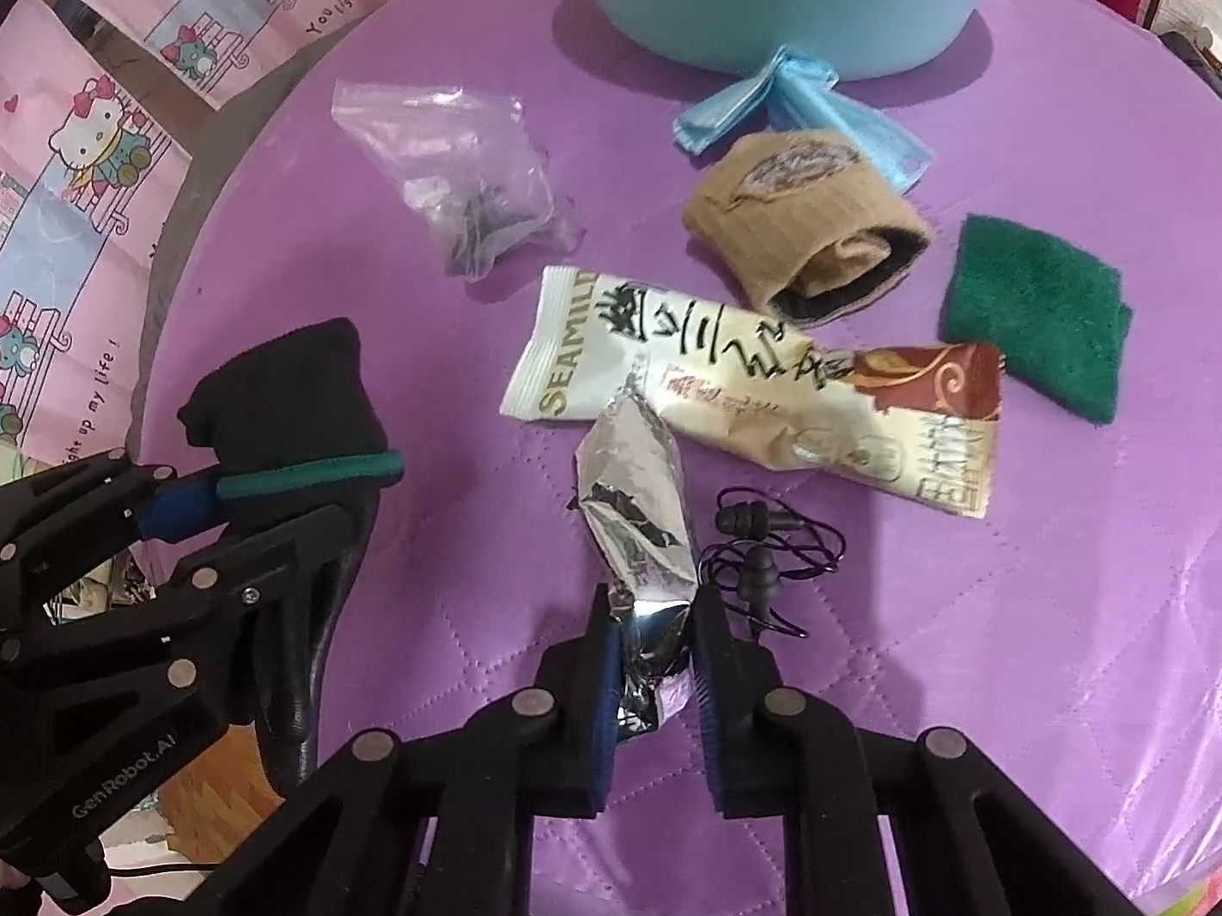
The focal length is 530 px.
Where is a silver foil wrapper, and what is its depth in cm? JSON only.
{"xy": [631, 502], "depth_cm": 11.8}
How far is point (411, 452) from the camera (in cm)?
19.6
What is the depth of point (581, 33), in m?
0.23
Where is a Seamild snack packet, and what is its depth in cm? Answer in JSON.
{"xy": [898, 421], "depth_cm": 15.3}
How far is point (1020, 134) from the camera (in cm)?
18.3
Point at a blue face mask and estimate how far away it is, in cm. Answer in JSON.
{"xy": [798, 95], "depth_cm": 17.1}
